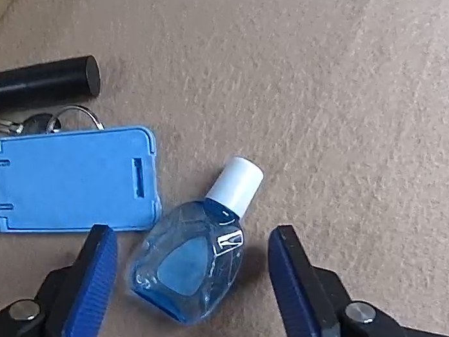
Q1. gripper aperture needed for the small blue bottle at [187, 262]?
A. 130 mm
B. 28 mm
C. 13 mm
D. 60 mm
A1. B. 28 mm

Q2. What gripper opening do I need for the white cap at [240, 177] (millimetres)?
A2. 13 mm

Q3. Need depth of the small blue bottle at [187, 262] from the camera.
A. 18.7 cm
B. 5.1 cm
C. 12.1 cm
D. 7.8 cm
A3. C. 12.1 cm

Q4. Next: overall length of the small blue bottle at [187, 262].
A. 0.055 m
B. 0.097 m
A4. A. 0.055 m

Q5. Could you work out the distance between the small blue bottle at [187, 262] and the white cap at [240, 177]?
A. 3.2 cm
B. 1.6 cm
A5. A. 3.2 cm

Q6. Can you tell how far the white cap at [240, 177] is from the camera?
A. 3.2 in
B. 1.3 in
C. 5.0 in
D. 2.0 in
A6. C. 5.0 in

